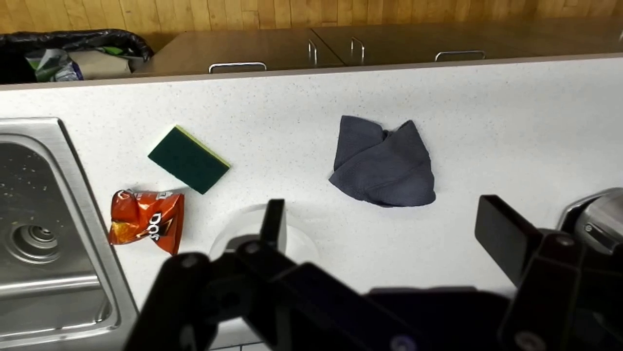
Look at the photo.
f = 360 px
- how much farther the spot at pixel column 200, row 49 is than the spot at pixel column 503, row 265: 0.865 metres
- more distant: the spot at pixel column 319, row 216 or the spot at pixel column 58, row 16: the spot at pixel column 58, row 16
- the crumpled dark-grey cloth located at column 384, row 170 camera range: 0.620 metres
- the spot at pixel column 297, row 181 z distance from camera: 0.650 metres
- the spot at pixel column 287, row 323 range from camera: 0.099 metres
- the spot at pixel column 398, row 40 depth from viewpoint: 0.970 metres
